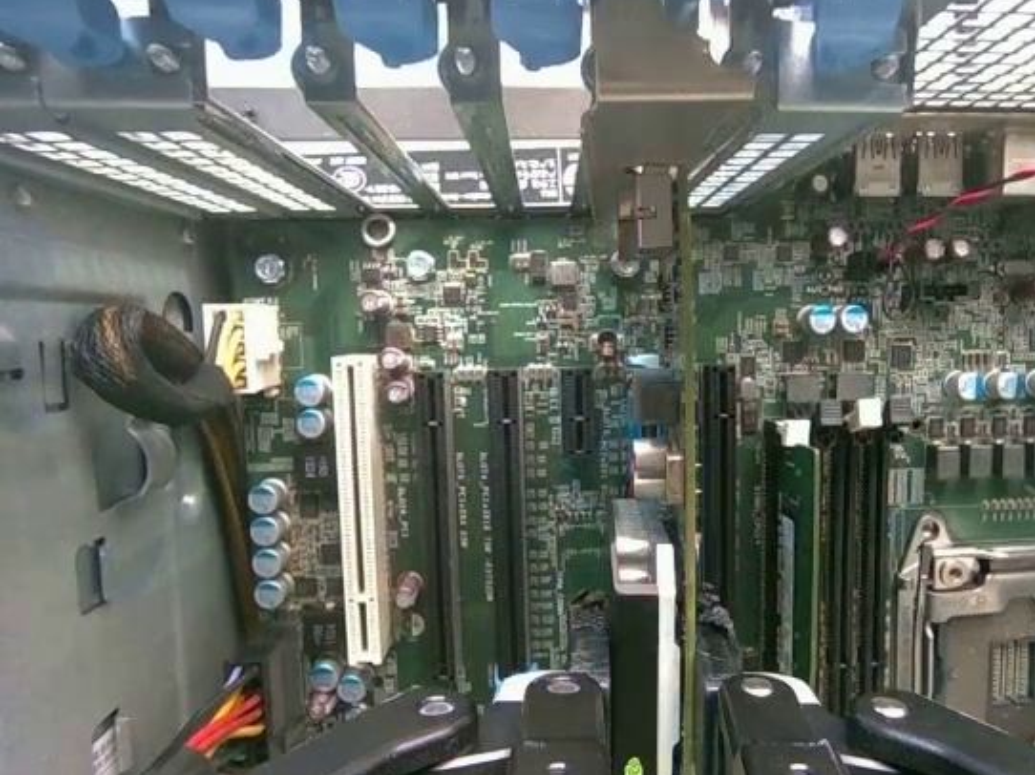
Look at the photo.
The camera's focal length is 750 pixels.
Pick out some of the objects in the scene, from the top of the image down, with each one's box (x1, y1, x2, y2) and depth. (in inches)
1. black cable bundle: [71, 302, 258, 638]; 5.9 in
2. white expansion slot: [330, 355, 393, 664]; 8.0 in
3. red wire: [187, 695, 262, 752]; 7.6 in

